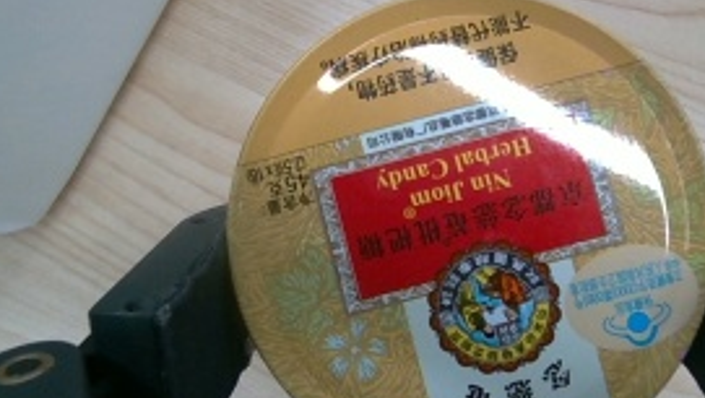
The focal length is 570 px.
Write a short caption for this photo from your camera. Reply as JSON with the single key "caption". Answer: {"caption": "A round gold tin of Nin Jiom Herbal Candy, seen upside down above a light wood-grain surface"}
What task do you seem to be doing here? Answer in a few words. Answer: Grasping or holding a round tin
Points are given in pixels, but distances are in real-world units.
Between the point at <427, 141> and the point at <128, 225>, how far is it? Answer: 159 millimeters
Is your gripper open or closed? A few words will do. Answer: Open, around the tin's width
How far is the point at <378, 193> to the round gold candy tin @ <469, 235>? Answer: 13 millimeters
